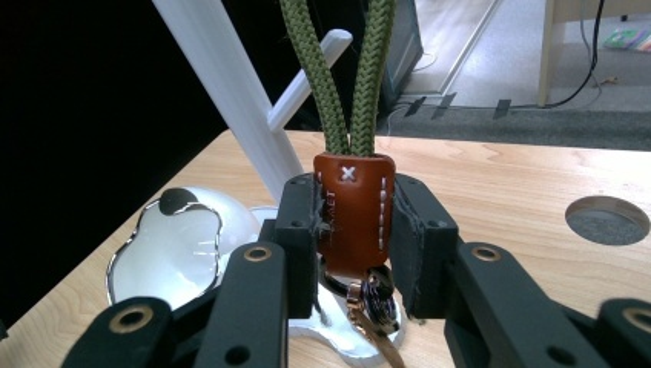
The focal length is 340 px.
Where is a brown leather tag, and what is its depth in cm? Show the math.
Pixel: (355, 180)
Endpoints: (351, 276), (354, 157)
Apparent size = √((354 - 351)² + (276 - 157)²) = 119 px
True size ≈ 3.4 cm
Distance from the camera = focal length × true size / apparent size = 340 × 3.4 / 119 = 9.7 cm
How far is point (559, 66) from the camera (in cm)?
145.6
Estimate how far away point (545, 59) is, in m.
1.20
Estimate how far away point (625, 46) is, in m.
1.39
